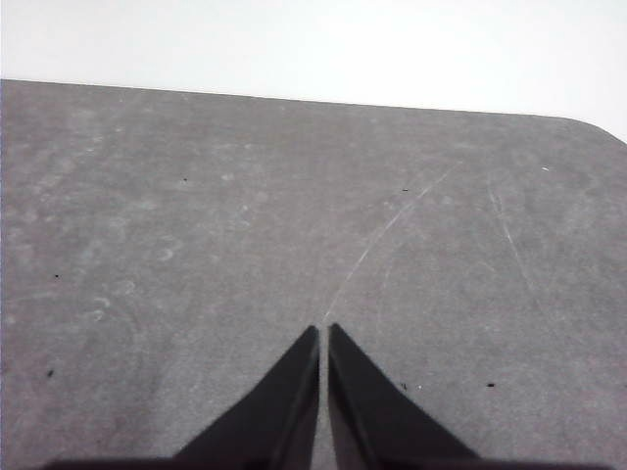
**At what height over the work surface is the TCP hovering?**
approximately 4.7 inches

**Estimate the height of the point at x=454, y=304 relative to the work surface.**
approximately 0.0 inches

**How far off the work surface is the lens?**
approximately 8.3 inches

